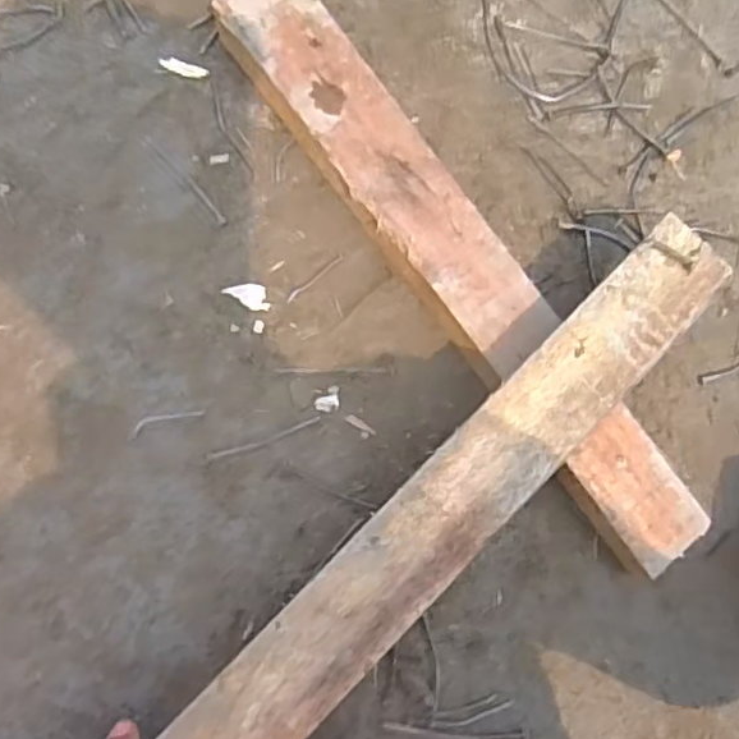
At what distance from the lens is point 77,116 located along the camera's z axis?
54.8 centimetres

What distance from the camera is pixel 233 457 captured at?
0.506m

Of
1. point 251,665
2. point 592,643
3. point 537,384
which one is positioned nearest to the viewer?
point 251,665

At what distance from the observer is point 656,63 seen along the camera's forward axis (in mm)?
598

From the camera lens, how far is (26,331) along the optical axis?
1.691 feet

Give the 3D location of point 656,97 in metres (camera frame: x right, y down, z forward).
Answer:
(0.210, -0.190, 0.590)

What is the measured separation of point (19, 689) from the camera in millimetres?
466

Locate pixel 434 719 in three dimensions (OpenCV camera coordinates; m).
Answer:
(0.043, 0.236, 0.477)

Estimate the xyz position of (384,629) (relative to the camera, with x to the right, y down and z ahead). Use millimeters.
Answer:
(8, 145, 401)

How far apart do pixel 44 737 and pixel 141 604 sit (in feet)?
0.333

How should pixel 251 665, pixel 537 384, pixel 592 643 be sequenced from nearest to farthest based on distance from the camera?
pixel 251 665 → pixel 537 384 → pixel 592 643

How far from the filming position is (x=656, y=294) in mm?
472

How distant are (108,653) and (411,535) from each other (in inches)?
8.65

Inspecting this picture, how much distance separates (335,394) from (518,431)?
13.6 cm

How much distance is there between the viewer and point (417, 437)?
52.0 centimetres

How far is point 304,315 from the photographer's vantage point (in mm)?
528

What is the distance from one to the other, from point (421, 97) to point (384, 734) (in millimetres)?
435

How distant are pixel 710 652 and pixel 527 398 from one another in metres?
0.247

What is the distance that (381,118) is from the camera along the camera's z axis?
52.3 centimetres

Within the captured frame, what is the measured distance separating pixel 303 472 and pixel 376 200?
180mm

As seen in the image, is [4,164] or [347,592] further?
[4,164]

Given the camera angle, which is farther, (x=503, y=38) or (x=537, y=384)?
(x=503, y=38)

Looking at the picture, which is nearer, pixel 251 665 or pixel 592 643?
pixel 251 665
